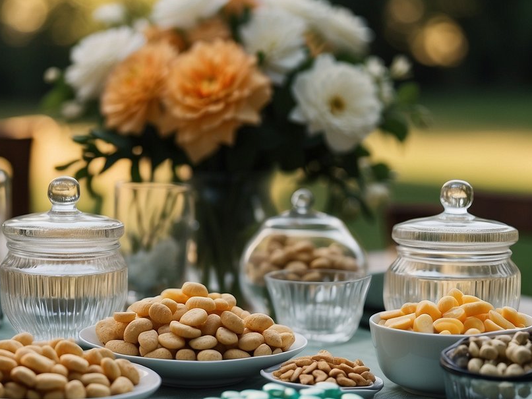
1. Exceeds 0.05 m in width: the glass jar with lid at (x=62, y=267)?
yep
2. Which is the closer of the two, the bowl of snacks at (x=32, y=382) or the glass jar with lid at (x=62, y=267)?
the bowl of snacks
